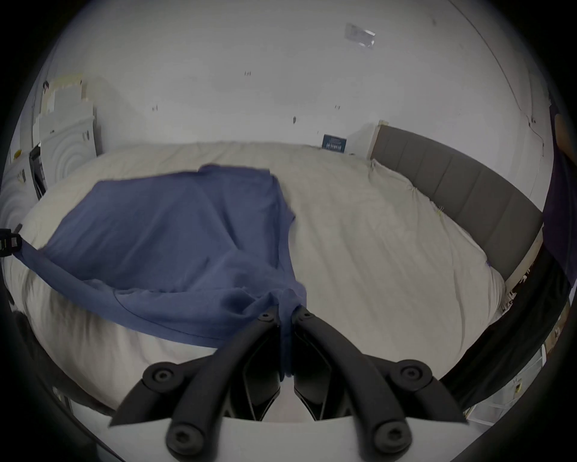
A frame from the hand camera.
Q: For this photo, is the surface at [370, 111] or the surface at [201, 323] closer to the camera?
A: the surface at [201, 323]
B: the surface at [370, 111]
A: A
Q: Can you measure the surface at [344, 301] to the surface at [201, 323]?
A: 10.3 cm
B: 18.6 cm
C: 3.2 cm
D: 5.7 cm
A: B
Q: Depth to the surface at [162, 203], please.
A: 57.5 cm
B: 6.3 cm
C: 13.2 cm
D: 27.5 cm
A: D
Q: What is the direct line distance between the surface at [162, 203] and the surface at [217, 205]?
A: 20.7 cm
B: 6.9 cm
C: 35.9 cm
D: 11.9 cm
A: D
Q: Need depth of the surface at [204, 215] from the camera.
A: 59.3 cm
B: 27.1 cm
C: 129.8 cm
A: B
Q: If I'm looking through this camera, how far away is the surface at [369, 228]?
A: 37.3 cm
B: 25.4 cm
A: A
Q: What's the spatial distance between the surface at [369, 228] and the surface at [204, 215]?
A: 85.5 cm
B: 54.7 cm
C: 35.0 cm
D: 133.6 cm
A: C
